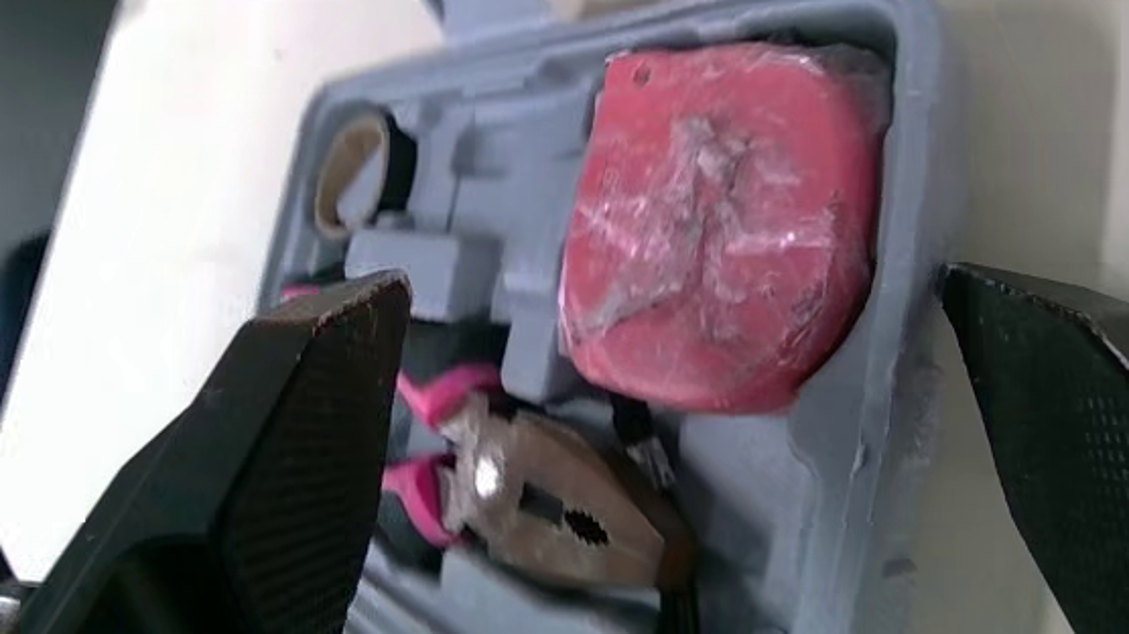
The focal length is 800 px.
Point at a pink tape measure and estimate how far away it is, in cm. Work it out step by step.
Location: (717, 230)
Opposite edges: (703, 411), (739, 43)
Apparent size = √((739 - 703)² + (411 - 43)²) = 370 px
Actual size ≈ 5.4 cm
Depth = focal length × actual size / apparent size = 800 × 5.4 / 370 = 11.7 cm
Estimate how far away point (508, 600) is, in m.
0.140
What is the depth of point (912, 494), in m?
0.101
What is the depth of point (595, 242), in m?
0.133
